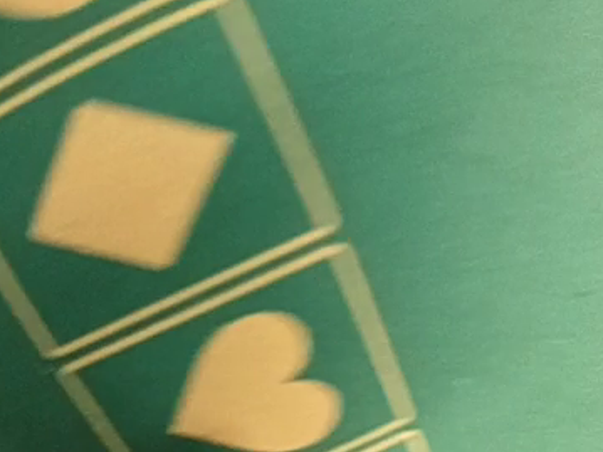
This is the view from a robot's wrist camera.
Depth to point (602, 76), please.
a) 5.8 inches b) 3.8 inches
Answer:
b
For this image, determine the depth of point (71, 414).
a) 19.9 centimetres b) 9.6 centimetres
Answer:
b
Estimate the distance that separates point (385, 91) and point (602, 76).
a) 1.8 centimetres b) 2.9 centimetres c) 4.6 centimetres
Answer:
c
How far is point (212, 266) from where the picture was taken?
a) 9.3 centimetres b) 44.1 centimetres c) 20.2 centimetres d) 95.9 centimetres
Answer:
a
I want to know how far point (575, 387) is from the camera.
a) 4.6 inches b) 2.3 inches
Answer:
a
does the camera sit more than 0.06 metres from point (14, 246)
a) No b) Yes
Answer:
b
